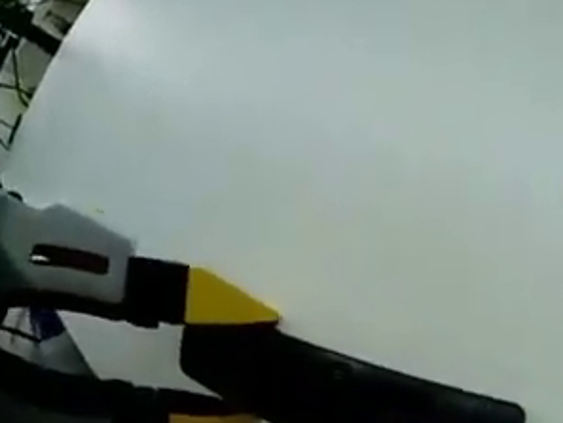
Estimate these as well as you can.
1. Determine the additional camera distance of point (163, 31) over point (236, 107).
Point (163, 31) is farther by 9.8 cm.
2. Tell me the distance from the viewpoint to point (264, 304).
Roughly 15.9 cm from the viewpoint.
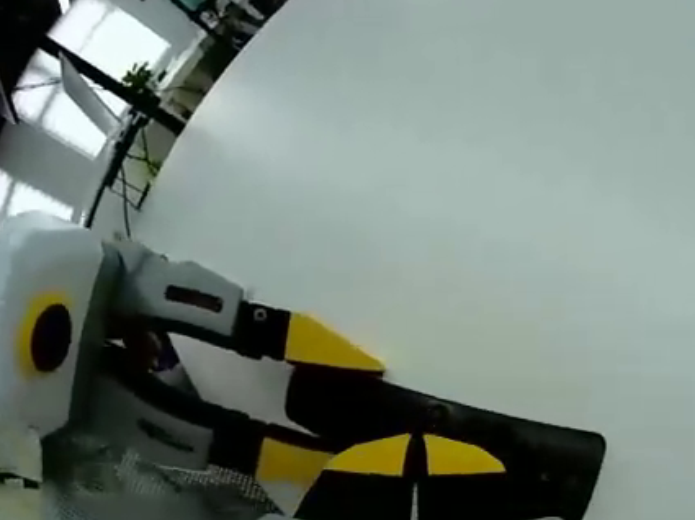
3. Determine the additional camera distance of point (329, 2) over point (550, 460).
Point (329, 2) is farther by 33.7 cm.
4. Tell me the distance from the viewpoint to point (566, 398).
Roughly 10.4 cm from the viewpoint.
